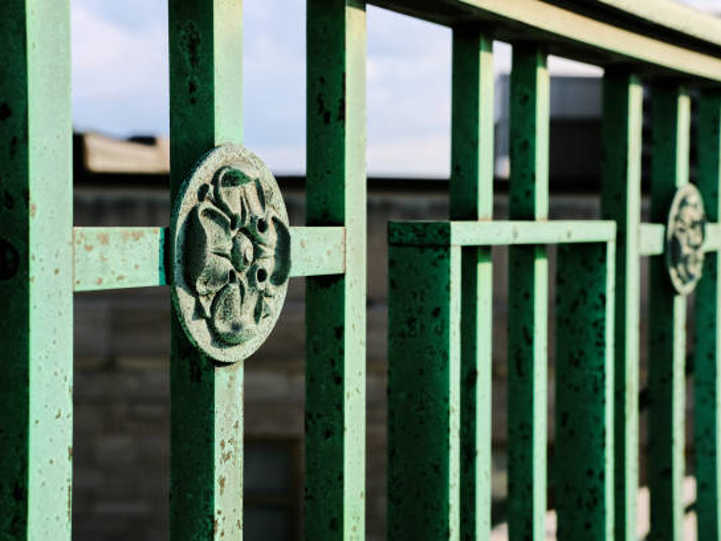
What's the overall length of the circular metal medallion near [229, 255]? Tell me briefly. It's about 4.9 inches long.
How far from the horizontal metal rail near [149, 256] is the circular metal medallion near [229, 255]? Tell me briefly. Roughly 2.5 inches in a straight line.
